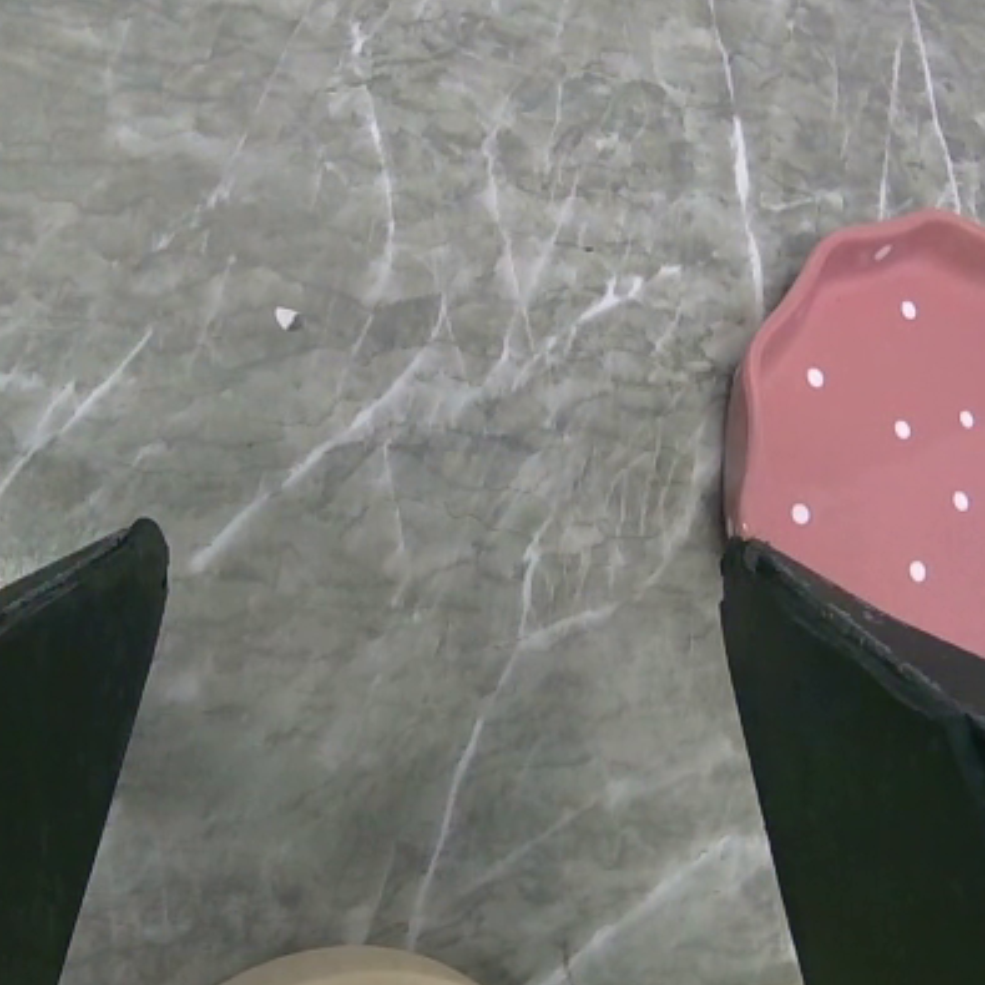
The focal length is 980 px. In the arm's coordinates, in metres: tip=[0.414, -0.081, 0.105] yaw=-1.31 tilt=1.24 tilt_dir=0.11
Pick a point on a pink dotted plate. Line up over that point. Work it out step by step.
Pink dotted plate: pixel (956, 442)
Going straight down, the gripper lands at: (298, 626)
Gap right in the picture ≈ 0.206 m
Gap up in the picture ≈ 0.069 m
Picture right, in the arm's axes = (cos(yaw), sin(yaw)) = (cos(-1.31), sin(-1.31)) = (0.258, -0.966)
Picture up, in the arm's axes = (-sin(yaw), cos(yaw)) = (0.966, 0.258)
Move = gap right × picture right + gap up × picture up = 0.206 × (0.258, -0.966) + 0.069 × (0.966, 0.258) = (0.120, -0.181) m
Target = tip + move = (0.414, -0.081) + (0.120, -0.181) = (0.534, -0.262) m
Length of the move = √(0.120² + (-0.181)²) = 0.217 m
Already lined up (within 0.02 m)? 0.217 ≥ 0.02, so no
